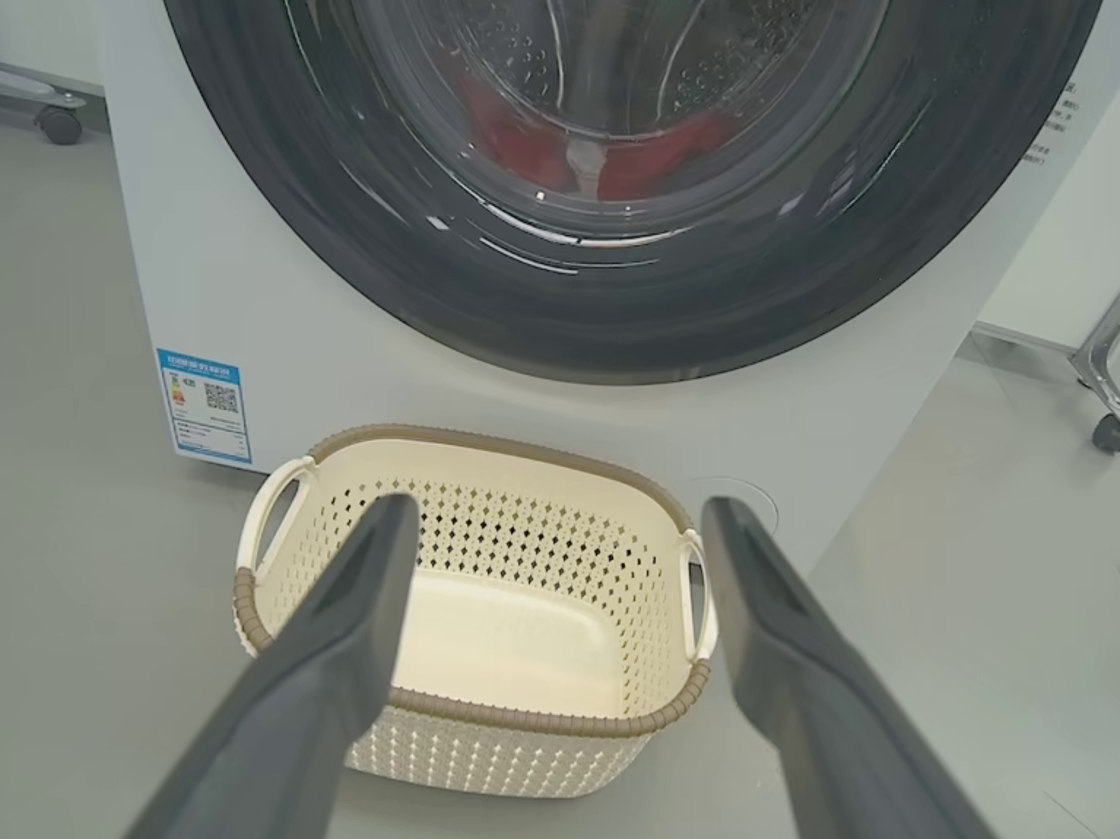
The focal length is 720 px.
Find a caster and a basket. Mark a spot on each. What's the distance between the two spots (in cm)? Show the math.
Caster: pixel (56, 123), depth ≈ 105.7 cm
Basket: pixel (555, 644), depth ≈ 60.0 cm
Offset in the image plane ≈ 102.1 cm
Depth offset = 105.7 − 60.0 = 45.7 cm
Distance = √(offset in the image plane² + depth offset²) = √(102.1² + 45.7²) = 111.9 cm
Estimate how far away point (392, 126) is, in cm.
43.4
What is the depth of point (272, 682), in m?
0.07
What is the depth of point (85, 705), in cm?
47.7
